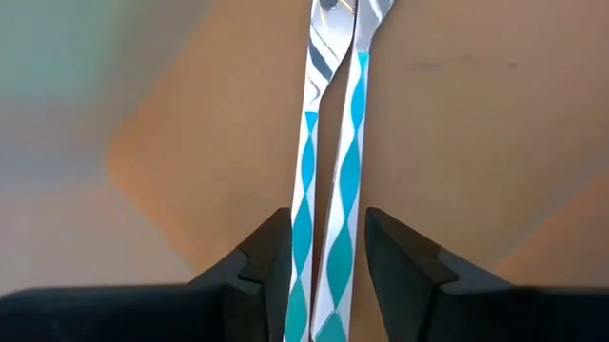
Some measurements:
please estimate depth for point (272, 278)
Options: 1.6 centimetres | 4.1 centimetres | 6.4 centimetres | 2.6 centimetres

6.4 centimetres

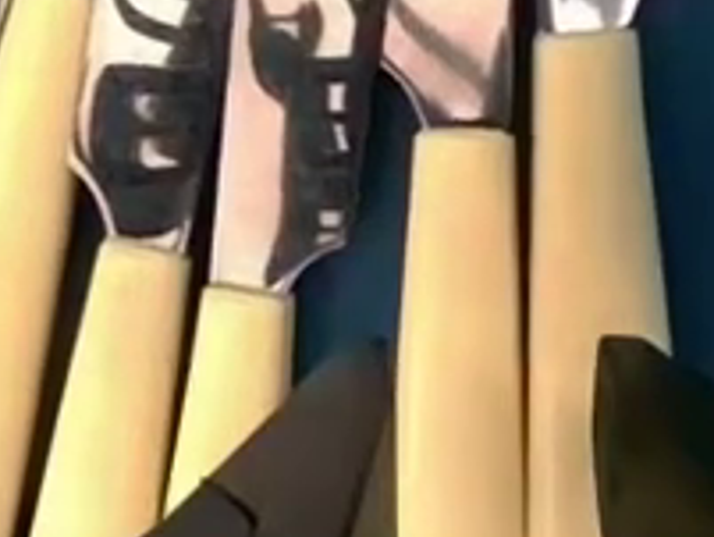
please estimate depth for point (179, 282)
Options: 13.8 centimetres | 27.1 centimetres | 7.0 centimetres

13.8 centimetres

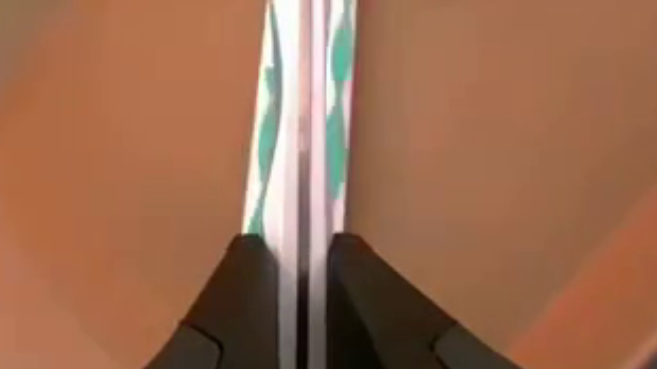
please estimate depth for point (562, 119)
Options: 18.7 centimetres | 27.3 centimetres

18.7 centimetres

